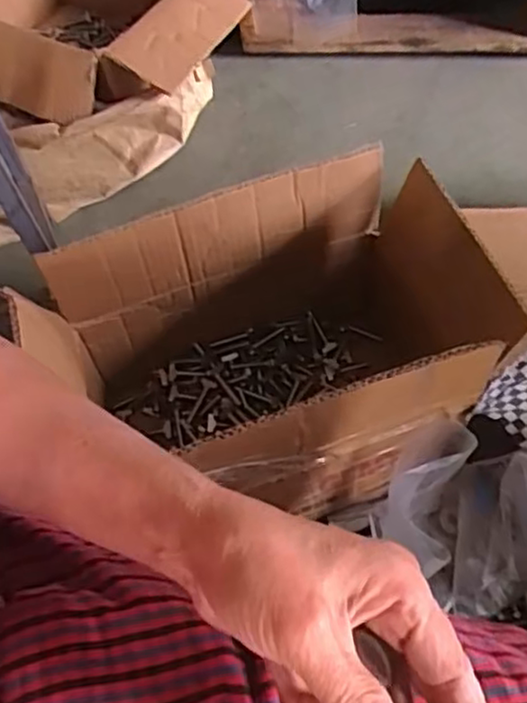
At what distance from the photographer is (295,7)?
3.571 feet

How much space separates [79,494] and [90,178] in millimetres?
806

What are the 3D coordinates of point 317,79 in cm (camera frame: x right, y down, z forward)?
(9.4, -47.6, 115.6)

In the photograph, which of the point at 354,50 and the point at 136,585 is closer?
the point at 136,585

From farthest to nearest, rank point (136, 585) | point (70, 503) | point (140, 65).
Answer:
point (140, 65)
point (136, 585)
point (70, 503)

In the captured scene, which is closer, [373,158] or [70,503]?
[70,503]

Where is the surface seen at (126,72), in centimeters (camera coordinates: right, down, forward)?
(-19.9, -40.7, 96.6)

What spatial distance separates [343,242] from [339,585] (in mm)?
530

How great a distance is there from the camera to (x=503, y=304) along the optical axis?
54.9cm

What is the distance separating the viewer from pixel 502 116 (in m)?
1.040

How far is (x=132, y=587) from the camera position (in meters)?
0.337

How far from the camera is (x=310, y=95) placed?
3.687ft

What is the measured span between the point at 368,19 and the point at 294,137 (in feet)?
0.815

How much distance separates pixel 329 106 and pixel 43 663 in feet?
3.220

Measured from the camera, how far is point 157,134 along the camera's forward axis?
3.380 feet

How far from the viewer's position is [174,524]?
27.3 centimetres

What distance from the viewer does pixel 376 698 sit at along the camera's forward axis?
240 millimetres

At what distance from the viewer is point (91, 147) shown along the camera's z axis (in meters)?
1.054

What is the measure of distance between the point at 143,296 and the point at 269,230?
0.471 ft

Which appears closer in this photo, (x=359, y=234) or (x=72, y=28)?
(x=359, y=234)

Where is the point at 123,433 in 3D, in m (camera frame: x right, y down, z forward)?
(-0.062, 0.036, 0.304)

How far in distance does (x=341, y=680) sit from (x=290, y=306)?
58.9cm

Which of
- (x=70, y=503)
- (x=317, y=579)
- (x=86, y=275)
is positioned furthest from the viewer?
(x=86, y=275)
